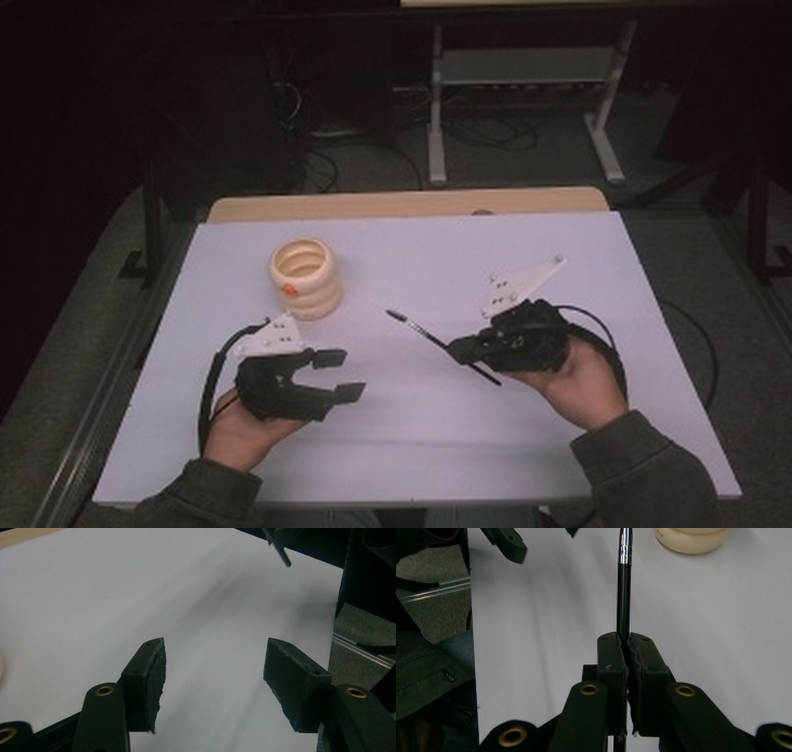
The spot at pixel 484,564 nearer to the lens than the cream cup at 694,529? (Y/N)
N
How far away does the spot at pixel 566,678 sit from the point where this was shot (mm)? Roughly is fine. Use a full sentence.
From the lens, the spot at pixel 566,678 is about 249mm away.
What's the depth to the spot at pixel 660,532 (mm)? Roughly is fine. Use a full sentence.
The estimated depth of the spot at pixel 660,532 from the camera is 315mm.
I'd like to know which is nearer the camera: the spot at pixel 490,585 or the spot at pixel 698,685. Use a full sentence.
Depth-wise, of the spot at pixel 490,585 and the spot at pixel 698,685, the nearer is the spot at pixel 698,685.
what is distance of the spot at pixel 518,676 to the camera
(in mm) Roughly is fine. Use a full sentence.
The photo places the spot at pixel 518,676 at a depth of 254mm.
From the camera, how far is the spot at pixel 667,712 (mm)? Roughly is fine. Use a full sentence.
The range from the camera to the spot at pixel 667,712 is 67mm.
